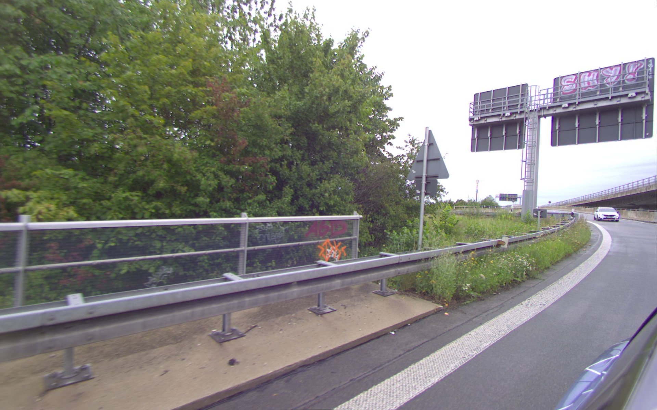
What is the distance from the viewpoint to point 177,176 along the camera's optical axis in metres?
5.26

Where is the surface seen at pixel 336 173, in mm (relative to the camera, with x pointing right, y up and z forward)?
(296, 656, 8241)

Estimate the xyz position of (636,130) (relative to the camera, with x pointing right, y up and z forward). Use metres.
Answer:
(17.27, 3.79, 18.77)

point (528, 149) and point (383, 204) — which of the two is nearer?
point (383, 204)

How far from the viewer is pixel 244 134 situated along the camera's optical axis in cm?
586

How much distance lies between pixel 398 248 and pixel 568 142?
63.5ft

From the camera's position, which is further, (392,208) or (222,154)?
(392,208)

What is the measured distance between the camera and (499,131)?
950 inches

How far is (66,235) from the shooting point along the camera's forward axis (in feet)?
15.5

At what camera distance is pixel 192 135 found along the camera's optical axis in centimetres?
530

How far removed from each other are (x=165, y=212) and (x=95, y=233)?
3.02 ft

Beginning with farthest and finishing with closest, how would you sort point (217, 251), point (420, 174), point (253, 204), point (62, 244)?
point (420, 174)
point (253, 204)
point (217, 251)
point (62, 244)

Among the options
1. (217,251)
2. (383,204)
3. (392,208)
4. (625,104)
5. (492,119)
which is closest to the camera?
(217,251)

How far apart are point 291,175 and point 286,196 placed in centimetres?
81

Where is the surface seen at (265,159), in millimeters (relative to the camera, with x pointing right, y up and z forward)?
(-920, 637, 5355)

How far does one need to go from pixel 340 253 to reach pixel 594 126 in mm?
20737

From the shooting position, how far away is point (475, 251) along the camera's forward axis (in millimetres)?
6728

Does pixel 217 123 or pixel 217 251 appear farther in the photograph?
pixel 217 251

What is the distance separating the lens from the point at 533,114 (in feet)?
71.3

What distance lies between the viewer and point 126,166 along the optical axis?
5335 millimetres

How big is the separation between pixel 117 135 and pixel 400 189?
7.60m

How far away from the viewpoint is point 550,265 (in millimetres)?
8276

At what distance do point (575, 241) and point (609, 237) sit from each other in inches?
245
